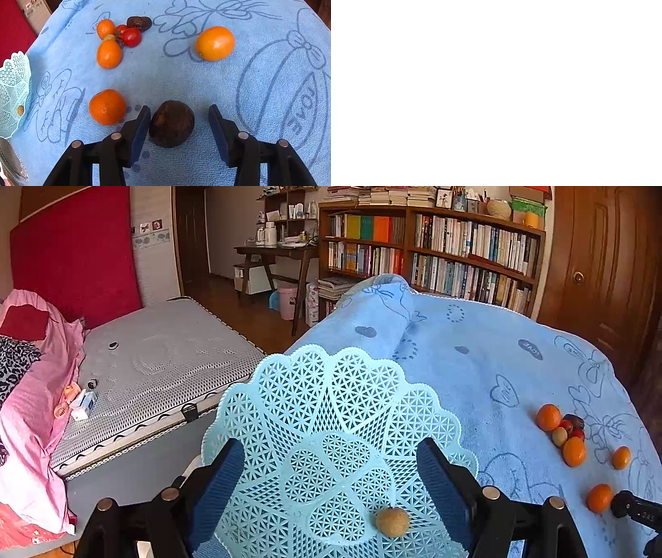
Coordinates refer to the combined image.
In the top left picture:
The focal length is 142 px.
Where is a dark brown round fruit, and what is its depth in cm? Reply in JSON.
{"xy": [172, 124], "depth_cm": 9.9}
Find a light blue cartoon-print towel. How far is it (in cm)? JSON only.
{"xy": [227, 82], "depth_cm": 13.7}
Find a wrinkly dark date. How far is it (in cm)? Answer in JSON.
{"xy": [139, 23], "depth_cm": 19.3}
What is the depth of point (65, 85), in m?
0.183
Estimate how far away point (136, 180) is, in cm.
9.2
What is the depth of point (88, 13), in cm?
33.3
